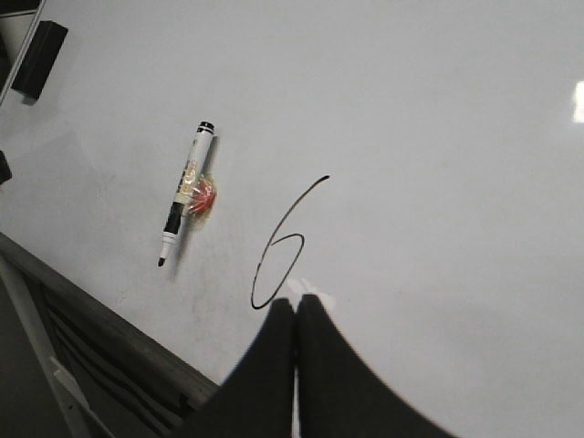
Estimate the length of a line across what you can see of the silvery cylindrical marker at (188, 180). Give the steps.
Physical size ≈ 13.8 cm
Endpoints: (161, 265), (208, 122)
Apparent size = √((208 - 161)² + (265 - 122)²) = 151 px
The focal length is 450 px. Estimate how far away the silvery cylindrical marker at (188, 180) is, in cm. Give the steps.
Depth = focal length × physical size / apparent size = 450 × 13.8 / 151 = 41.1 cm
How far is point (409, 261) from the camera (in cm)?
28.9
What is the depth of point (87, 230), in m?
0.53
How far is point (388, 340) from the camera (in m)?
0.28
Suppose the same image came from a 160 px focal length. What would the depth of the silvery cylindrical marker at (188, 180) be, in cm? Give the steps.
Depth = focal length × physical size / apparent size = 160 × 13.8 / 151 = 14.6 cm
